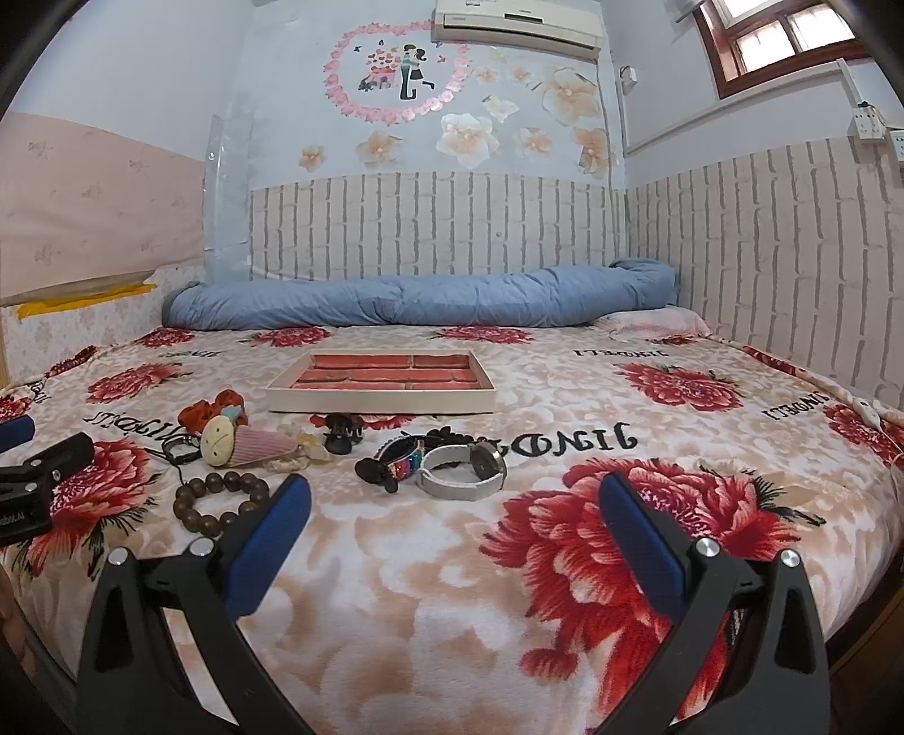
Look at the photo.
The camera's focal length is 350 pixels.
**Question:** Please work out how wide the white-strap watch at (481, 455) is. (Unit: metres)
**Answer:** 0.08

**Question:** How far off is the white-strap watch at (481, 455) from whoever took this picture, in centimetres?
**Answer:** 31

